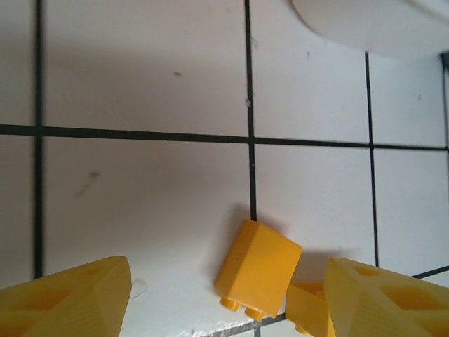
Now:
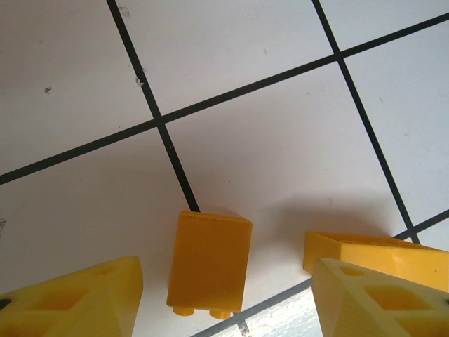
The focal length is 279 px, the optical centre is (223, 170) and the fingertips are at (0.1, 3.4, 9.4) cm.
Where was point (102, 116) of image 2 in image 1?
[212, 116]
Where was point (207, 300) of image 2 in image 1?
[257, 299]
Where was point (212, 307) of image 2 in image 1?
[256, 306]
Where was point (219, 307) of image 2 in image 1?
[260, 308]
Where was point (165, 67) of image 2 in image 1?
[268, 100]
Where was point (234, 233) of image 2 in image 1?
[289, 251]
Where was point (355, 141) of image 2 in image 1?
[364, 210]
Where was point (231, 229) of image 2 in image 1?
[288, 247]
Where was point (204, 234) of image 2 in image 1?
[270, 245]
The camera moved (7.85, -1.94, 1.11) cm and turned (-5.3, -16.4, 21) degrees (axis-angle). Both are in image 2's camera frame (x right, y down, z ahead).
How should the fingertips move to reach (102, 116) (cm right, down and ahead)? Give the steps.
In image 1: (212, 116)
Lens distortion: small
Without the rotation = (212, 116) rotated by (5.3, 16.4, -21) degrees = (267, 81)
Parallax in x = 267 - 102 = 165 px
Pixels from centre = 267 - 223 = 44 px
Depth = (focal length * move right - pixels from centre * move ahead) / parallax = (279 * 7.85 - 44 * 1.11) / 165 = (2190.15 - 48.84) / 165 = 2141.31 / 165 = 13.0 cm
Right of the camera = (x - centre x) * depth / focal length = (102 - 223) * 13.0 / 279 = -5.6 cm
Down from the camera = (y - centre y) * depth / focal length = (116 - 170) * 13.0 / 279 = -2.5 cm
Offset = (right, down, depth) - fingertips = (-5.6, -2.5, 13.0) - (0.1, 3.4, 9.4) = (-5.7, -5.9, 3.6) cm
Between the fingers? no
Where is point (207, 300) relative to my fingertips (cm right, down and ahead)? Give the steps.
In image 1: (257, 299)
Lens distortion: small
Without the rotation = (257, 299) rotated by (5.3, 16.4, -21) degrees = (383, 244)
Parallax in x = 383 - 207 = 176 px
Pixels from centre = 383 - 223 = 160 px
Depth = (focal length * move right - pixels from centre * move ahead) / parallax = (279 * 7.85 - 160 * 1.11) / 176 = (2190.15 - 177.6) / 176 = 2012.55 / 176 = 11.4 cm
Right of the camera = (x - centre x) * depth / focal length = (207 - 223) * 11.4 / 279 = -0.7 cm
Down from the camera = (y - centre y) * depth / focal length = (300 - 170) * 11.4 / 279 = 5.3 cm
Offset = (right, down, depth) - fingertips = (-0.7, 5.3, 11.4) - (0.1, 3.4, 9.4) = (-0.8, 1.9, 2.0) cm
Between the fingers? no
